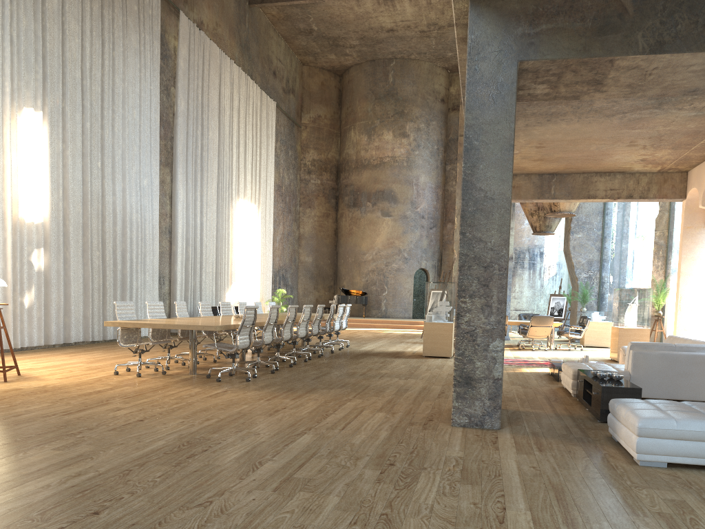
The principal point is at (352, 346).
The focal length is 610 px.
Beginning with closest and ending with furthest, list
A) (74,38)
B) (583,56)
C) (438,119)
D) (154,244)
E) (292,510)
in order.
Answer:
(292,510) → (583,56) → (74,38) → (154,244) → (438,119)

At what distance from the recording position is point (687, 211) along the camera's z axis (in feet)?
39.6

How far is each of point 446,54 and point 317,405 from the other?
77.1 ft

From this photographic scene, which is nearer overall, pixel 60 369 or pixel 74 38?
pixel 60 369

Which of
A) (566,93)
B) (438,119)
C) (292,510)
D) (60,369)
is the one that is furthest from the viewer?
(438,119)

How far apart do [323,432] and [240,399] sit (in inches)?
72.7

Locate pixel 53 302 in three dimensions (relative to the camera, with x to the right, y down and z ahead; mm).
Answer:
(-5822, -862, 11775)

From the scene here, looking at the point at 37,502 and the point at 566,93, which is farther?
the point at 566,93

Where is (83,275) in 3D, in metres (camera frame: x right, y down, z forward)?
(-5.67, -1.48, 12.75)

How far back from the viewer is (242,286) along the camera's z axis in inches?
834

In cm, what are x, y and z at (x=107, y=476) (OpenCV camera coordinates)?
(-153, 81, 379)

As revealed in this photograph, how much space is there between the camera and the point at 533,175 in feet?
41.3

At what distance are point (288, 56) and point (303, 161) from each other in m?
4.37

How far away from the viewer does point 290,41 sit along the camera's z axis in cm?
2475

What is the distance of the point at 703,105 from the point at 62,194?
36.7 ft

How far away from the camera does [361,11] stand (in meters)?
22.0

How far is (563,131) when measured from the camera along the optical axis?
9.46m

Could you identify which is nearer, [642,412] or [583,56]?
[642,412]

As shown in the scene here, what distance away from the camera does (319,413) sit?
6.05 m

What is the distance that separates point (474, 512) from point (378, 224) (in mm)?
24293

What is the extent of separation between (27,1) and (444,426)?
1098 centimetres

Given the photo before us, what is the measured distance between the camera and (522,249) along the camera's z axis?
84.0ft

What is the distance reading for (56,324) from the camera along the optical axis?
12.0m
